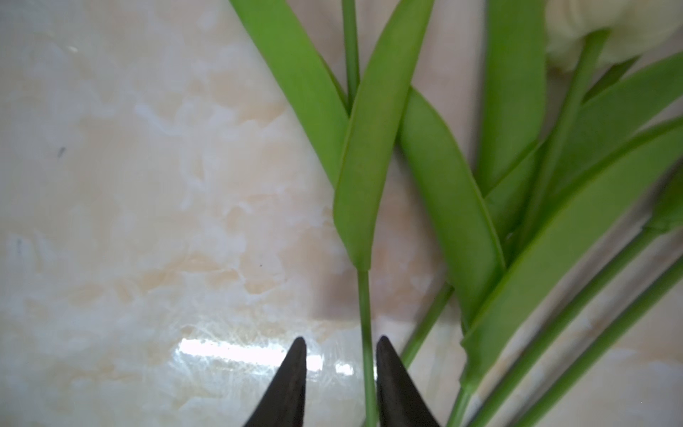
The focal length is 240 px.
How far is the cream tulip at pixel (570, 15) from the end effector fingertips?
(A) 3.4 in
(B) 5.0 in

B

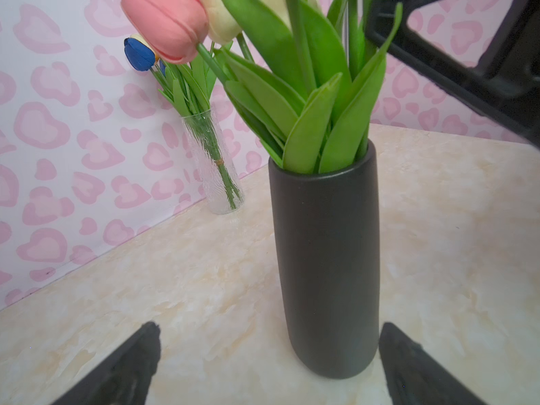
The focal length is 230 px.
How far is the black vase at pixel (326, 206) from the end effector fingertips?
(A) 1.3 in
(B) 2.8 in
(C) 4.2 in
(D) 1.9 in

B

